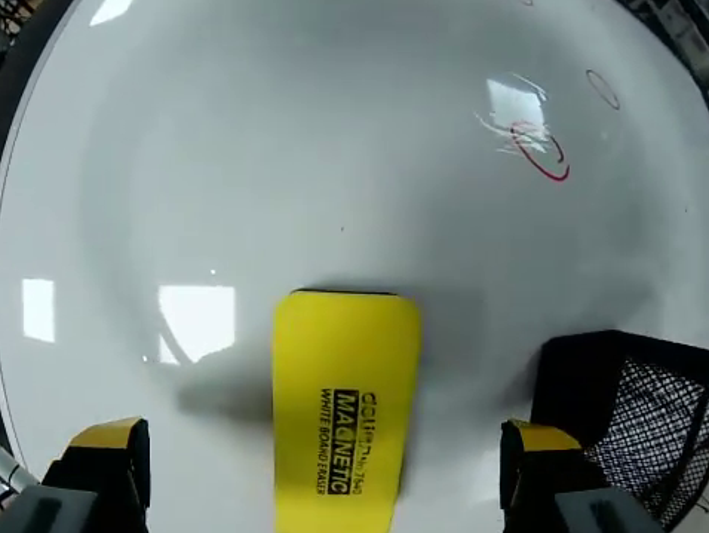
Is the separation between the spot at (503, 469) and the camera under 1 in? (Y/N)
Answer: N
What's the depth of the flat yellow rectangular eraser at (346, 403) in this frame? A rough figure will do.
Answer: 4 in or so.
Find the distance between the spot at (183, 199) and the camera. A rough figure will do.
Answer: The depth is 5 in.
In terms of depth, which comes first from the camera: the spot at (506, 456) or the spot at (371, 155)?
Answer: The spot at (506, 456) is closest.
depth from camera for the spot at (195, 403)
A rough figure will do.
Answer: Depth: 5 in.
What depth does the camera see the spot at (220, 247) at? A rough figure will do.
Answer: The spot at (220, 247) sits about 5 in away.
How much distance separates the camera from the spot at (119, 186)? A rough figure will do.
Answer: Looks like 5 in.
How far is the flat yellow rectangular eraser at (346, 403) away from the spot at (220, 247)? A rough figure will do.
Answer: My estimate is 3 in.
